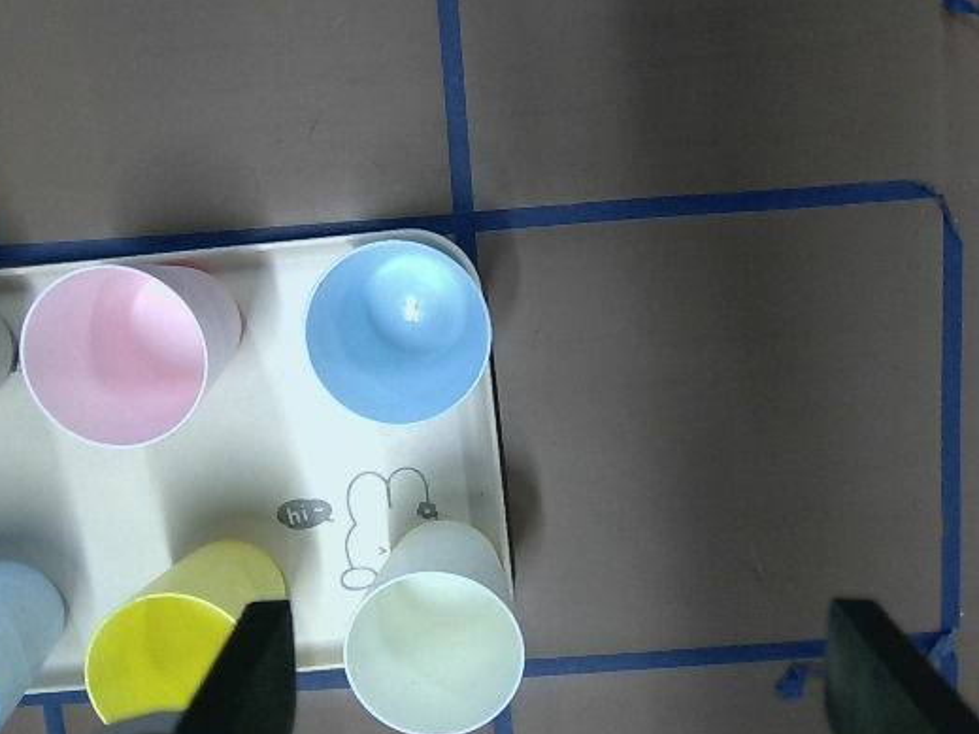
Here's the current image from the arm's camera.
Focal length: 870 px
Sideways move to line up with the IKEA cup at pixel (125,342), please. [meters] Left by 0.194 m.
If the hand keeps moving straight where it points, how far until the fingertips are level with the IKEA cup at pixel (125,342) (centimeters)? ~26.0 cm.
